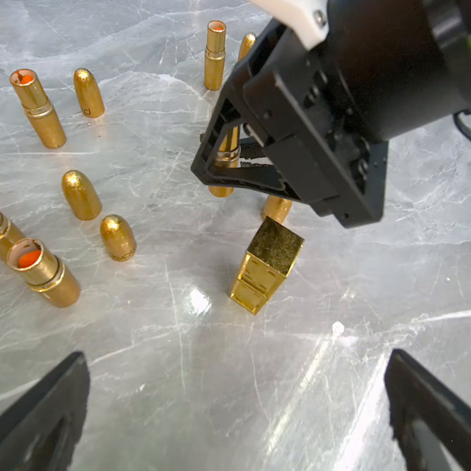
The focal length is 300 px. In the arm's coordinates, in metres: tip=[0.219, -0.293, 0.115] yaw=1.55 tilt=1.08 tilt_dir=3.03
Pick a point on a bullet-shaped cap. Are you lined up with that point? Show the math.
Bullet-shaped cap: at (78, 189)
Where the gripper would land if it went straight down: (213, 390)
Error right in the image ~ -0.094 m
Error up in the image ~ 0.102 m
Image right, in the arm's axes = (cos(yaw), sin(yaw)) = (cos(1.55), sin(1.55)) = (0.021, 1.000)
Image up, in the arm's axes = (-sin(yaw), cos(yaw)) = (-1.000, 0.021)
Move = error right * image right + error up * image up = -0.094 * (0.021, 1.000) + 0.102 * (-1.000, 0.021) = (-0.104, -0.092) m
Goal = tip + move = (0.219, -0.293) + (-0.104, -0.092) = (0.115, -0.385) m
Length of the move = sqrt((-0.104)**2 + (-0.092)**2) = 0.139 m
Lined up (within 0.02 m)? 0.139 >= 0.02, so no
